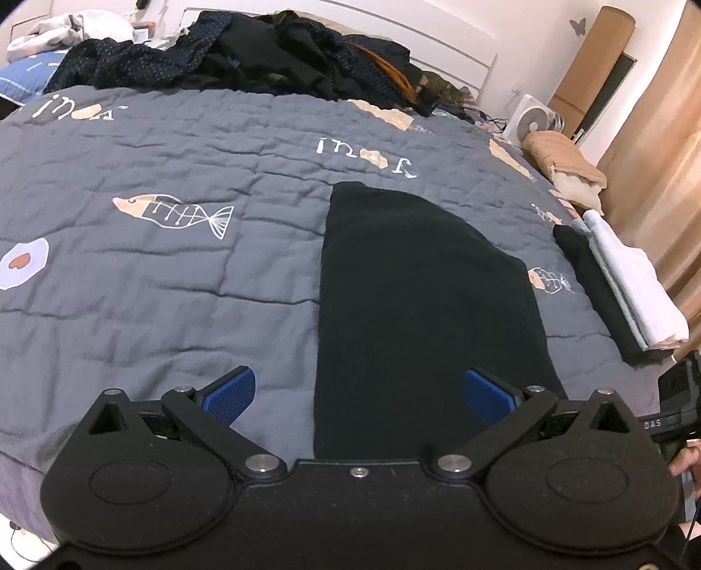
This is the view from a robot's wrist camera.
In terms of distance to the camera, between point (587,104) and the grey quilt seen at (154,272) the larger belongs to point (587,104).
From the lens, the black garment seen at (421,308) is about 11.0 inches away.
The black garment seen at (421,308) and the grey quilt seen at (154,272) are 9.1 inches apart.
